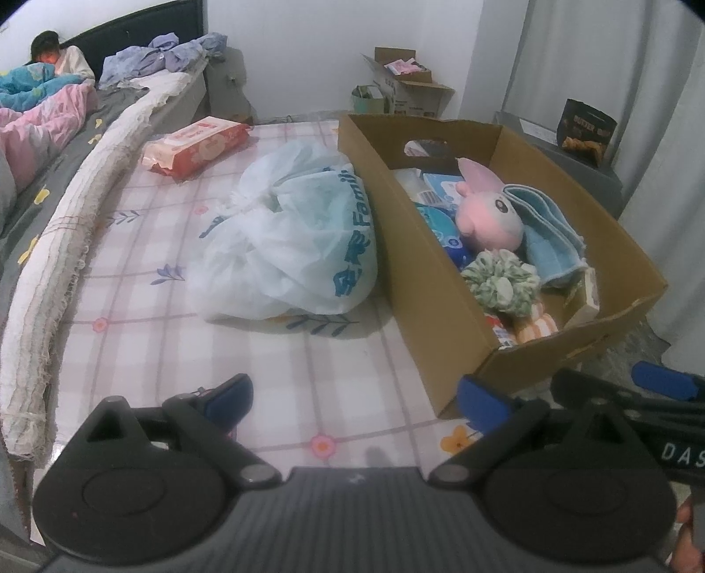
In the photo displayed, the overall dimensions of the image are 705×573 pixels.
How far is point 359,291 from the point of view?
27.8cm

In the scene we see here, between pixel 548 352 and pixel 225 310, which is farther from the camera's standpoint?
pixel 225 310

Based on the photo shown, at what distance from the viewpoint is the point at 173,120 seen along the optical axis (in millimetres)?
802

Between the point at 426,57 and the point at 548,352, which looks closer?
the point at 548,352

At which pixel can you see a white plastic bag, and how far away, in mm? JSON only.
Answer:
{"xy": [291, 247], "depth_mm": 242}

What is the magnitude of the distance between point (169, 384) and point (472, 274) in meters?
0.300

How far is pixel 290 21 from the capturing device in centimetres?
130.9

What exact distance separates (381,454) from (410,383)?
68mm

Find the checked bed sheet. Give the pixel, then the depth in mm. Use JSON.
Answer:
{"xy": [176, 335], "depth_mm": 286}

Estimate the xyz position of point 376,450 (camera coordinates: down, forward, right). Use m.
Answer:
(0.118, 0.238, 0.016)

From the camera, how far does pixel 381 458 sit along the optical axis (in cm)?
23.4

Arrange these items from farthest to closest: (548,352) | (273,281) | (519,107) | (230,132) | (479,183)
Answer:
(519,107)
(230,132)
(479,183)
(273,281)
(548,352)

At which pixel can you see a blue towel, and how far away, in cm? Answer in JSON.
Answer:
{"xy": [551, 238], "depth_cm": 32.4}

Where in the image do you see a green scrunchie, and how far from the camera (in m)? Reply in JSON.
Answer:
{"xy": [502, 282], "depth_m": 0.277}

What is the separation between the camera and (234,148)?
53.9 cm

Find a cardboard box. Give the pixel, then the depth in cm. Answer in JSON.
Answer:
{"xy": [423, 282], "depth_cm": 24.0}

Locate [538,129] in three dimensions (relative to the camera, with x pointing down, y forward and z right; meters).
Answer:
(-0.674, 1.019, 0.722)

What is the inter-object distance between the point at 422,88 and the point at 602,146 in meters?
0.994

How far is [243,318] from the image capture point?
0.922 ft

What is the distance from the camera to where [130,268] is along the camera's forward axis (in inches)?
13.16

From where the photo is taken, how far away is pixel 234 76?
1.489 meters

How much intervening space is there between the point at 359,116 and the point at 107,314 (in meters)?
0.391

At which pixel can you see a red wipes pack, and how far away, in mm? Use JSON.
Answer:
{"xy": [194, 146], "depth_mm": 452}
